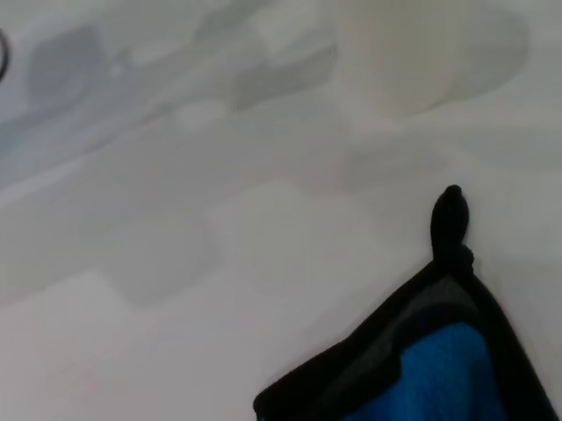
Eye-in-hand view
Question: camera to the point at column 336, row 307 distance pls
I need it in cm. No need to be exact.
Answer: 22 cm

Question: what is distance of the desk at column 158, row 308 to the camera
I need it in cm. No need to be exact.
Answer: 25 cm

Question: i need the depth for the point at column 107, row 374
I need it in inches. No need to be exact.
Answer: 9 in

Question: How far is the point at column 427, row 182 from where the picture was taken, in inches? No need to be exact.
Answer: 10 in

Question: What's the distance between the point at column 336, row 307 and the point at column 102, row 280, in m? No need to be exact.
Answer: 0.12 m

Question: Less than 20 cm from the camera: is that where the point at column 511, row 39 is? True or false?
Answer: false

